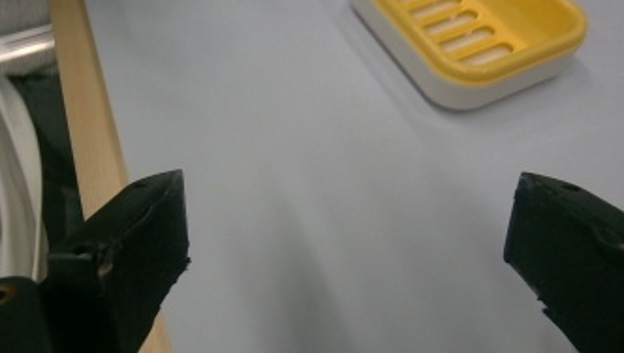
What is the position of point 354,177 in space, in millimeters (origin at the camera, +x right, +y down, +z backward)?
(22, 0, -217)

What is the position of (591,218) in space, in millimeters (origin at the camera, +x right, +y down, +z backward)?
(49, 7, -72)

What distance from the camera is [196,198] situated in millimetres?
213

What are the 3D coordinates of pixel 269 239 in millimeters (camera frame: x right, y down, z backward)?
(-21, 31, -201)

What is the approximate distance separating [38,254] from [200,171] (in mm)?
114

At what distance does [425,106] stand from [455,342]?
130mm

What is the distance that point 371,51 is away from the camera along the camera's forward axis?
0.26 m

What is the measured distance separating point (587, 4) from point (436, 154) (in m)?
0.17

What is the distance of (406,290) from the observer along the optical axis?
187mm

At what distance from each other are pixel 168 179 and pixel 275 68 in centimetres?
19.1

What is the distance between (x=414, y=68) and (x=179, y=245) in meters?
0.19

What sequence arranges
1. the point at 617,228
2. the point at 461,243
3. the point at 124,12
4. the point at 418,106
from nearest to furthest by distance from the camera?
the point at 617,228
the point at 461,243
the point at 418,106
the point at 124,12

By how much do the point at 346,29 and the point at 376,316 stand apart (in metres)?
0.19

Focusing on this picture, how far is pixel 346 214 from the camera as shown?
0.678ft

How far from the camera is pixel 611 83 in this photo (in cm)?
24.6

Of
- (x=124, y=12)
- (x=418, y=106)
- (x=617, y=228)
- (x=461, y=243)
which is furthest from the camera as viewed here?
(x=124, y=12)

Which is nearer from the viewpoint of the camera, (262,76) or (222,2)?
(262,76)

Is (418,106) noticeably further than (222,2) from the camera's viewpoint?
No

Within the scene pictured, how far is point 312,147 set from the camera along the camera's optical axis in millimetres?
228

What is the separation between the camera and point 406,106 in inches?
9.48

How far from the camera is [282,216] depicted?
0.21 metres

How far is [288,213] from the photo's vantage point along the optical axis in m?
0.21

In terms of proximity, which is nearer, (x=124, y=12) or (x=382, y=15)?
(x=382, y=15)
